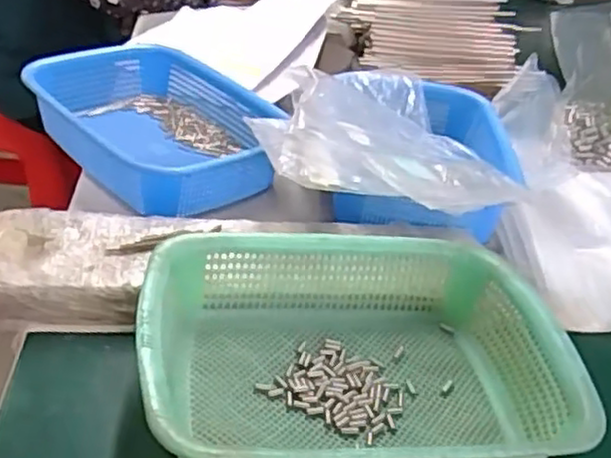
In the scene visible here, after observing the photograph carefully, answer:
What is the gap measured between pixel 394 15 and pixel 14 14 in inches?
26.67

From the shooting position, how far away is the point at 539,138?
909 mm

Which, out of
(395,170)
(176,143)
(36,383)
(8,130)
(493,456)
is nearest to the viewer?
(493,456)

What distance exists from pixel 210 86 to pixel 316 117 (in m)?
0.215

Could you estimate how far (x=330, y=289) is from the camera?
599mm

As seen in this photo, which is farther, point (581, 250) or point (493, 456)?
point (581, 250)

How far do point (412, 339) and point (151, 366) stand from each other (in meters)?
0.246

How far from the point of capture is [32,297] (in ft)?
1.805

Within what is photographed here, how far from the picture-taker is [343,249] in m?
0.586

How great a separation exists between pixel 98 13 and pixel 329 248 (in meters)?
0.805

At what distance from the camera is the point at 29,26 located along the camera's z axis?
1270 mm

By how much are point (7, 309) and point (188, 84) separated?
41.2 cm

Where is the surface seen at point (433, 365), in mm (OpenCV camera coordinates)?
(104, 111, 577)

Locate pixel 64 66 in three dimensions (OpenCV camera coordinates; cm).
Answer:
(-28.7, -19.3, 84.2)

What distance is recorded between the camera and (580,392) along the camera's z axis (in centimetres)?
47.0

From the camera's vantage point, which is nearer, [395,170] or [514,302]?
[514,302]

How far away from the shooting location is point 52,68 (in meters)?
0.831

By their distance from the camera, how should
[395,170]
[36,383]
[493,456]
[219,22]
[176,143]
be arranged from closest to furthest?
[493,456] < [36,383] < [395,170] < [176,143] < [219,22]

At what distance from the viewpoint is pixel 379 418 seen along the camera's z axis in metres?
0.527

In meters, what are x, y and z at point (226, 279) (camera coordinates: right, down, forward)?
(-0.065, 0.041, 0.575)

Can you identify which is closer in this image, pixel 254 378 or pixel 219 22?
pixel 254 378

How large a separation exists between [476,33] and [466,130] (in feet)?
1.084

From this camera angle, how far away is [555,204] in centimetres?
78.4
